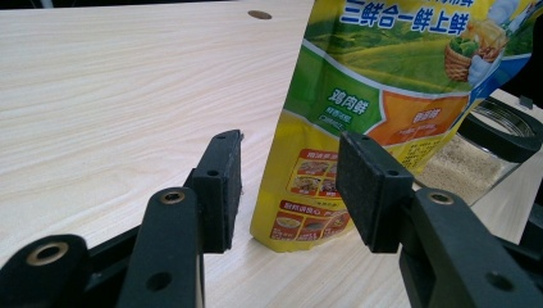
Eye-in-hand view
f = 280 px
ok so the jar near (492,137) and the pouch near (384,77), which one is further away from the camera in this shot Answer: The jar is more distant.
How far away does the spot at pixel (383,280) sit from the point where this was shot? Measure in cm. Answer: It's about 19.6 cm away.
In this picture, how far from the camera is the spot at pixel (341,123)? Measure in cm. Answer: 12.8 cm or so.
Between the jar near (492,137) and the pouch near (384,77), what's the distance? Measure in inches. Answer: Roughly 5.9 in in a straight line.
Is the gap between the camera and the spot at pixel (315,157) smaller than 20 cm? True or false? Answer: true
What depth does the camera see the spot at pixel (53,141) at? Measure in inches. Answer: Close to 8.9 in.
